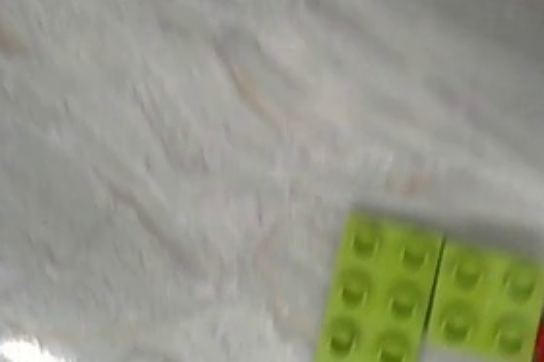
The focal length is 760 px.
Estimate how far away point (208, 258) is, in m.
0.259
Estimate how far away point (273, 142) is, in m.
0.259
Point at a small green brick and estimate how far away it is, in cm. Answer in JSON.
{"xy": [388, 260], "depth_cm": 24.1}
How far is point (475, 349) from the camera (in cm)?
22.8
